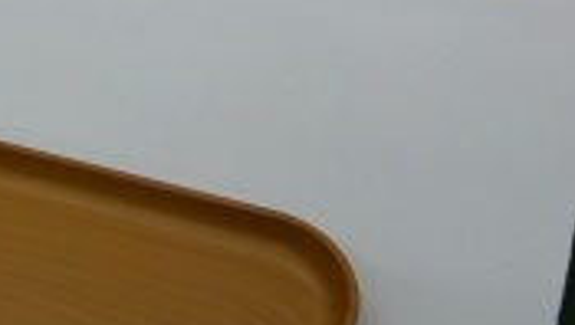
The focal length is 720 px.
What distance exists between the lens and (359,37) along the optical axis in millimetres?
346

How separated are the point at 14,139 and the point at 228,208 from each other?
0.328 ft

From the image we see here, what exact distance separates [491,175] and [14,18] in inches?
9.29

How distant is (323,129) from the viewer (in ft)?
0.961

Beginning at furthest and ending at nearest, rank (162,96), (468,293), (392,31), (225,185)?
1. (392,31)
2. (162,96)
3. (225,185)
4. (468,293)

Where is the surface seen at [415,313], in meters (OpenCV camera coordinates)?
(0.039, 0.047, 0.228)

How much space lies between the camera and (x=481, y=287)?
0.237 m

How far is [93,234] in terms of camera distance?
0.240m

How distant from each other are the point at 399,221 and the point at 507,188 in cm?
4.5

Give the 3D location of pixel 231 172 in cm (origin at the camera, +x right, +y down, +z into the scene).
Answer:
(-2.2, 0.4, 27.1)

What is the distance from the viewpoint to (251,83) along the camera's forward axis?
315mm

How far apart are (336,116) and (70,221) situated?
11.8 centimetres

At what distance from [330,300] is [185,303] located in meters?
0.045

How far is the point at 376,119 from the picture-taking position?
29.9 cm

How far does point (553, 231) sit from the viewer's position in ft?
0.848

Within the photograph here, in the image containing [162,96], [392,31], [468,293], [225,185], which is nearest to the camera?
[468,293]

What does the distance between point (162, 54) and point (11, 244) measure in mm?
129

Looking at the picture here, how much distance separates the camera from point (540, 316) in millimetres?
230

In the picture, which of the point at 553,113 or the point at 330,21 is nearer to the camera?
the point at 553,113

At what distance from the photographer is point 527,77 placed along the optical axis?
0.328 meters

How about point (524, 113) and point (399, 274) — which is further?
point (524, 113)

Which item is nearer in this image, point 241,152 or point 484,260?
point 484,260

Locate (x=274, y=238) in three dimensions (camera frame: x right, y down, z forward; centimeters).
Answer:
(-0.5, 2.5, 24.0)
